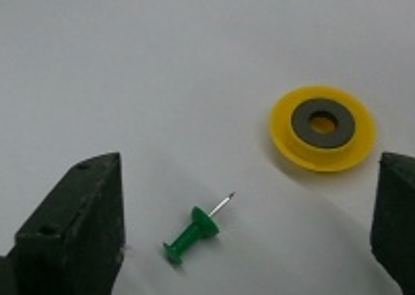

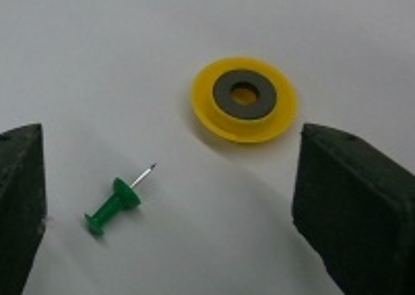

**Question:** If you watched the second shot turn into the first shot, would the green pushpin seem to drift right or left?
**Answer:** right

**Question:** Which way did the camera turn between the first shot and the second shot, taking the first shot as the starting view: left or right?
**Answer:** right

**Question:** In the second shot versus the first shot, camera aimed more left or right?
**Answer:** right

